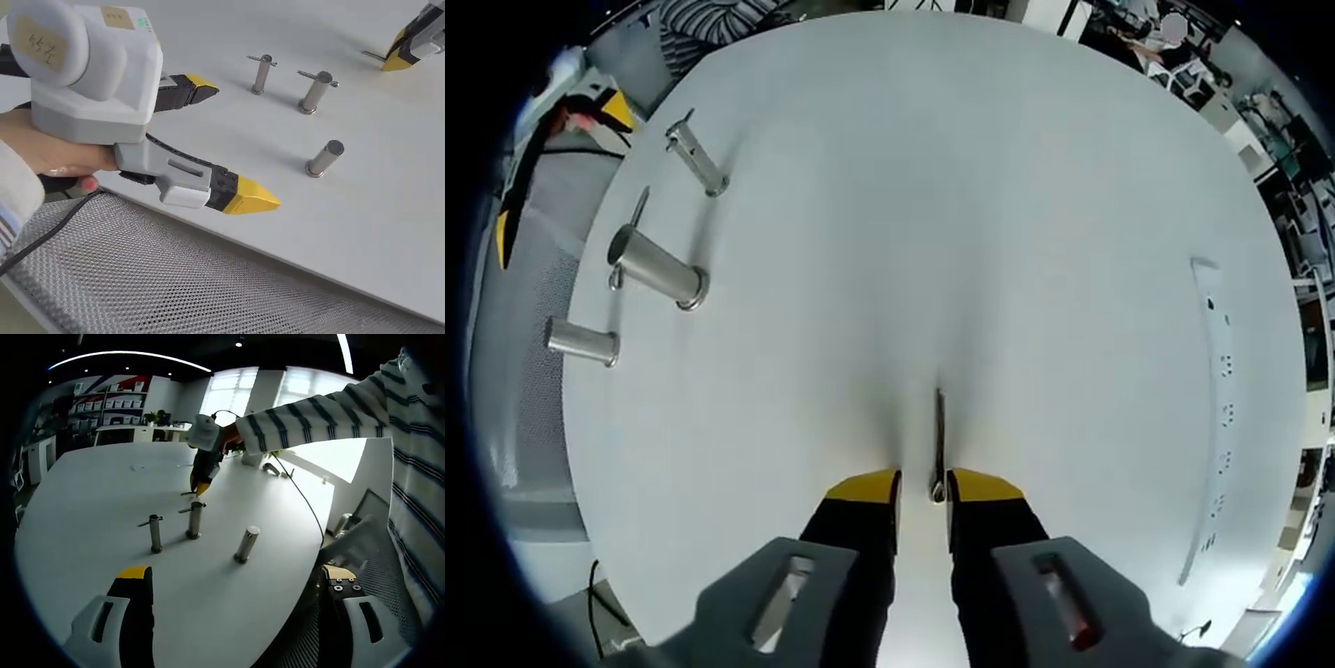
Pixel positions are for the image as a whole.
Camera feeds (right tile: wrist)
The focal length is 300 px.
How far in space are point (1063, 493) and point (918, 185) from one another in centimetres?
18.2

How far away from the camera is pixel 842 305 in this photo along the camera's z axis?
136 millimetres

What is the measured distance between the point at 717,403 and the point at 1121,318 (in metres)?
0.225

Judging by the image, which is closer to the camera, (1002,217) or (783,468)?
(783,468)

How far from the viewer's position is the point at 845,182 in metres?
0.149

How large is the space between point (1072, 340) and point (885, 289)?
0.320ft

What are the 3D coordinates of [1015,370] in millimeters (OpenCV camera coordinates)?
(50, 14, 132)

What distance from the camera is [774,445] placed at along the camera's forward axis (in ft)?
0.402

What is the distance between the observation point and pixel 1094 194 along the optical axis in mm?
155

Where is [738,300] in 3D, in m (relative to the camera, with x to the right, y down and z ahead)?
(-0.088, -0.021, 0.135)

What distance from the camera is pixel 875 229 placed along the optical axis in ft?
0.470

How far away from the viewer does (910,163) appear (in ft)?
0.501

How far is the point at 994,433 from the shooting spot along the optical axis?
4.98 inches

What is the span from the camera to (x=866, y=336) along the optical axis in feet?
0.437

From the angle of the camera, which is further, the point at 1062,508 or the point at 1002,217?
the point at 1002,217

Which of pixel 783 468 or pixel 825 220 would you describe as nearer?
pixel 783 468

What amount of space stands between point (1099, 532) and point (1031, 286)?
0.148 meters
